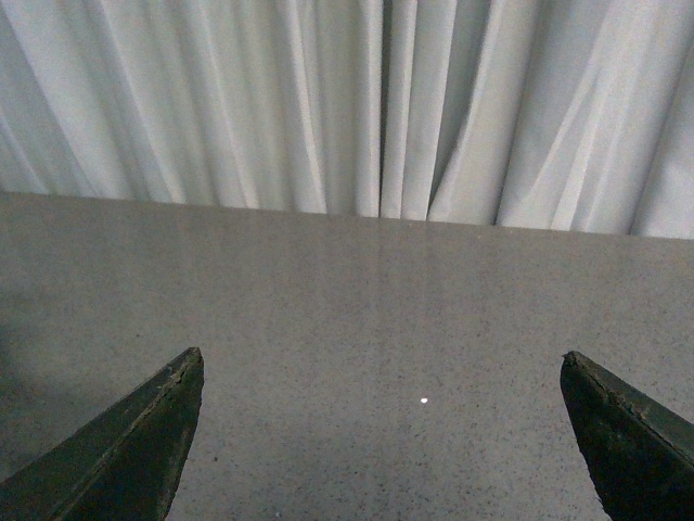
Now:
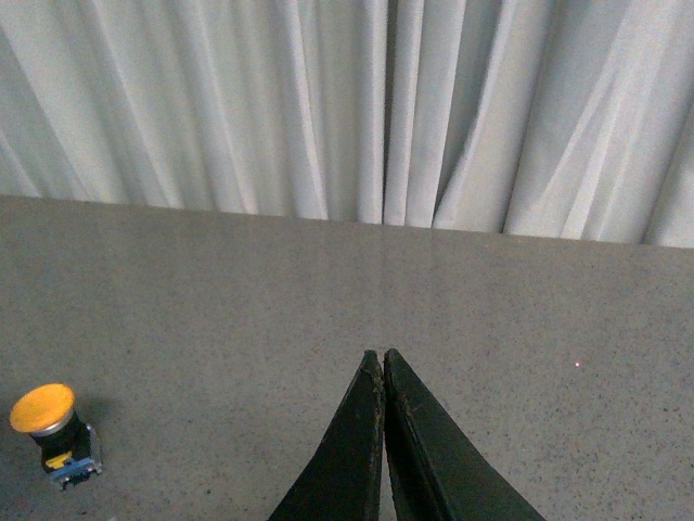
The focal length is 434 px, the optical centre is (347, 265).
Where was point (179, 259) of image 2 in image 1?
[183, 251]
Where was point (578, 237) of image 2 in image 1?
[567, 228]
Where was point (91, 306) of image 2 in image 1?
[100, 294]
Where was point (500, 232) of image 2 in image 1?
[492, 224]
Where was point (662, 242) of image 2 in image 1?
[647, 233]
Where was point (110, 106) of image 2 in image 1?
[115, 105]
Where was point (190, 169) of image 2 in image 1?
[193, 166]
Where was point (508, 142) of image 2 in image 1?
[498, 137]
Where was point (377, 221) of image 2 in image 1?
[374, 215]
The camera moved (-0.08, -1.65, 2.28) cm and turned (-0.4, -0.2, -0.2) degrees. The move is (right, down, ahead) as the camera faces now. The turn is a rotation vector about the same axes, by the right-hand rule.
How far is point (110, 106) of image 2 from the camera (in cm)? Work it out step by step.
In image 1: (115, 105)
Lens distortion: small
With the camera's turn undone = (115, 105) rotated by (0.4, 0.2, 0.2) degrees = (117, 101)
Parallax in x = 117 - 110 = 7 px, too small to triangulate
Estimated depth ≈ 65.3 cm
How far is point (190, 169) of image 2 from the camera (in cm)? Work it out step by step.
In image 1: (193, 166)
Lens distortion: small
With the camera's turn undone = (193, 166) rotated by (0.4, 0.2, 0.2) degrees = (195, 162)
Parallax in y = 162 - 169 = -7 px, too small to triangulate
Estimated depth ≈ 69.1 cm
